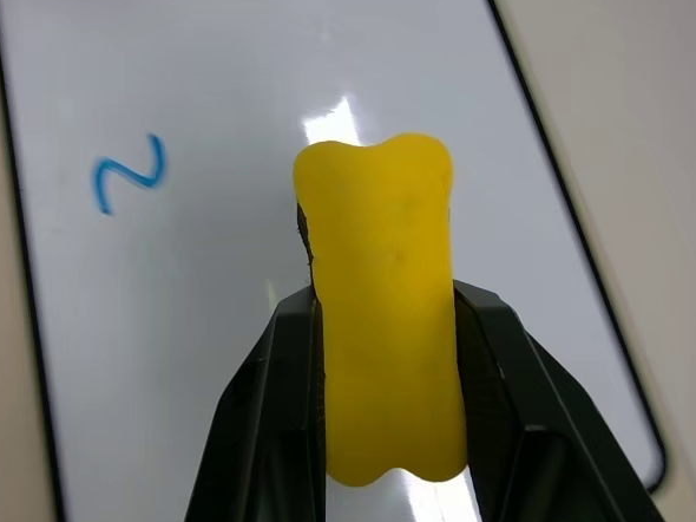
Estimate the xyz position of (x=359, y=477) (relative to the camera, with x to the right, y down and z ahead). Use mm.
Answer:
(2, 38, 81)

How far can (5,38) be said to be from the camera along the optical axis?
186 mm

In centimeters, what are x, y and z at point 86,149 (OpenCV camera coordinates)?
(-10.4, -4.5, 18.2)

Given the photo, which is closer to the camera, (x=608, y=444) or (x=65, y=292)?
(x=608, y=444)

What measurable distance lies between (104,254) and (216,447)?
0.141m

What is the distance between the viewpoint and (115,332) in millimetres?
172

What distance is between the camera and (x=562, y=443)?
0.203 ft

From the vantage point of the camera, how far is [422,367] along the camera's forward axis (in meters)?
0.083

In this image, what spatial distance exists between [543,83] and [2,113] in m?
0.227

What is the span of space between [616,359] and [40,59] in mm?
263

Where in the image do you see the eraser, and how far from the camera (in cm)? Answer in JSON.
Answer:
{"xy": [383, 319], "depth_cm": 8.5}

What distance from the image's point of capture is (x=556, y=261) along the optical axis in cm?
19.0

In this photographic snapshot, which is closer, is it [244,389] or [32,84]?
[244,389]

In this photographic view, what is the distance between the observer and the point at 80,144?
18.2 cm

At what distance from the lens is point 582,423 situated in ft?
0.208

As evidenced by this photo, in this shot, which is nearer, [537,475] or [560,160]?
[537,475]

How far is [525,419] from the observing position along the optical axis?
63 mm

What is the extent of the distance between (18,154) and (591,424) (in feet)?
0.692
